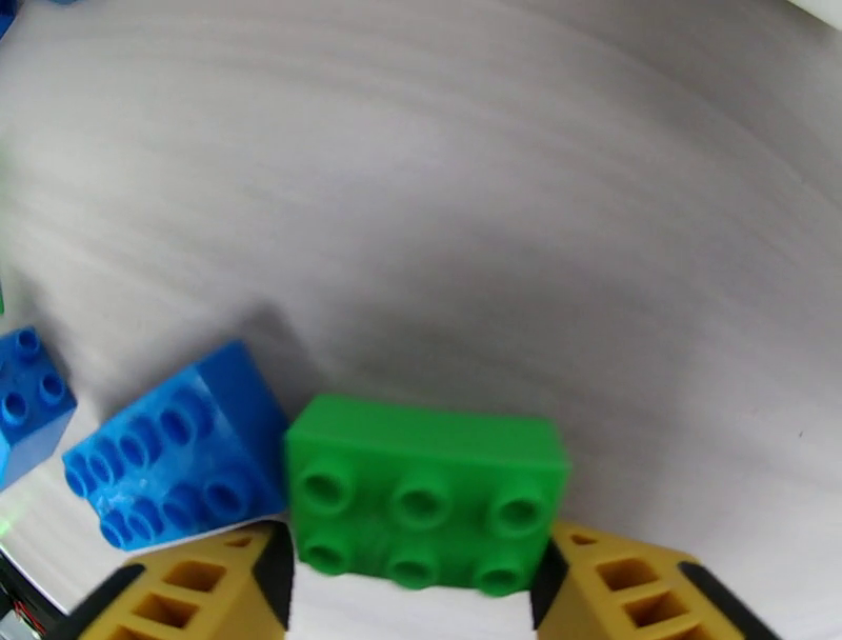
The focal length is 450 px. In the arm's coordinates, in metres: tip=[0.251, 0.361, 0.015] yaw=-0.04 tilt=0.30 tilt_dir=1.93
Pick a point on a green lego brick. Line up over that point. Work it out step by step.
Green lego brick: pixel (419, 498)
Spot straight below the gripper: (430, 544)
Offset right in the image: about 0.000 m
Offset up in the image: about 0.024 m
Image right, in the arm's axes = (cos(yaw), sin(yaw)) = (cos(-0.04), sin(-0.04)) = (0.999, -0.040)
Image up, in the arm's axes = (-sin(yaw), cos(yaw)) = (0.040, 0.999)
Move = offset right * image right + offset up * image up = 0.000 * (0.999, -0.040) + 0.024 * (0.040, 0.999) = (0.001, 0.024) m
Target = tip + move = (0.251, 0.361) + (0.001, 0.024) = (0.252, 0.385) m
Length of the move = sqrt(0.001^2 + 0.024^2) = 0.024 m
Lined up before the move (within 0.02 m)? 0.024 >= 0.02, so no
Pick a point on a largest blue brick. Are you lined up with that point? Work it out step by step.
Largest blue brick: pixel (185, 463)
Spot straight below the gripper: (430, 544)
Offset right in the image: about -0.045 m
Offset up in the image: about 0.025 m
Image right, in the arm's axes = (cos(yaw), sin(yaw)) = (cos(-0.04), sin(-0.04)) = (0.999, -0.040)
Image up, in the arm's axes = (-sin(yaw), cos(yaw)) = (0.040, 0.999)
Move = offset right * image right + offset up * image up = -0.045 * (0.999, -0.040) + 0.025 * (0.040, 0.999) = (-0.044, 0.027) m
Target = tip + move = (0.251, 0.361) + (-0.044, 0.027) = (0.207, 0.388) m
Length of the move = sqrt((-0.044)^2 + 0.027^2) = 0.052 m
Lined up (within 0.02 m)? 0.052 >= 0.02, so no
